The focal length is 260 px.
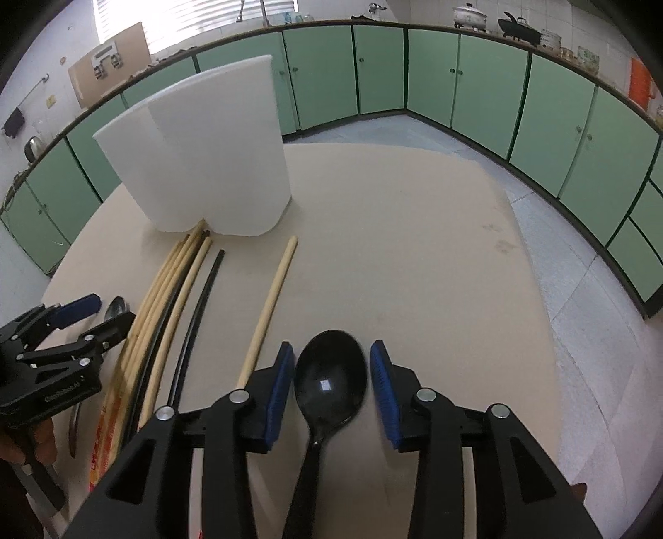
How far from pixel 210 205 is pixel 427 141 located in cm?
156.2

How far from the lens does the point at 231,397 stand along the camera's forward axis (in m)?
0.074

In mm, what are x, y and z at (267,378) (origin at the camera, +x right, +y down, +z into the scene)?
(-24, 37, 90)

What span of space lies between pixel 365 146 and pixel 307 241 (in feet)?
0.521

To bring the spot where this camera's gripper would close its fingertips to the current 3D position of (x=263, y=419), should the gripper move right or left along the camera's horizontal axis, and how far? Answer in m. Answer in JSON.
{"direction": "left", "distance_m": 0.022}

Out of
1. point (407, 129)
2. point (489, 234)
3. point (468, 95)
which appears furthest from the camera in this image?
point (407, 129)

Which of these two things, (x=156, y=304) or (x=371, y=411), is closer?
(x=371, y=411)

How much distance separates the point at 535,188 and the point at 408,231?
4.637 feet

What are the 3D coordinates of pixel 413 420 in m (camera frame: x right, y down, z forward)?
(0.026, 0.043, 0.068)

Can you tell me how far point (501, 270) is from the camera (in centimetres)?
14.7

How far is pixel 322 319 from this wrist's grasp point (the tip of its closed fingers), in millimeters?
21

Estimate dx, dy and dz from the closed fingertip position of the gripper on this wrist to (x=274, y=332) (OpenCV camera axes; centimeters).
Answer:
(-3.3, -0.8, 1.0)

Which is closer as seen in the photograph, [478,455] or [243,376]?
[478,455]

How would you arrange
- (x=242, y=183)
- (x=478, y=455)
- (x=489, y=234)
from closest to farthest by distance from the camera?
(x=478, y=455) → (x=242, y=183) → (x=489, y=234)

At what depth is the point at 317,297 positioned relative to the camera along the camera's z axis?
0.493 feet

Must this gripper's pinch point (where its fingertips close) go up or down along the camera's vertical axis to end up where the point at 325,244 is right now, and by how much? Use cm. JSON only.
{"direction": "up", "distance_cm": 6.3}

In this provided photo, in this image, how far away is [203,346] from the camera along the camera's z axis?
0.450 feet

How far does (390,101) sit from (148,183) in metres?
1.941

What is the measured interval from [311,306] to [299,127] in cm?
160.1

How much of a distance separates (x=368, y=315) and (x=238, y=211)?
0.365 feet

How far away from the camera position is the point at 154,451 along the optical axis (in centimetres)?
4.6

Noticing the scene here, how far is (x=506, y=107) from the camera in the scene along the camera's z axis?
86.1 cm

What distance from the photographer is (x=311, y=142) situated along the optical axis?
1.383m

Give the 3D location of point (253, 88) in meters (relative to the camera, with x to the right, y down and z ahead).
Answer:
(-0.041, -0.103, 0.102)

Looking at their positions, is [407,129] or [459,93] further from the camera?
[407,129]

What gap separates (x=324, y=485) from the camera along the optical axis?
0.294ft

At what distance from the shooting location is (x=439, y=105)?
4.259ft
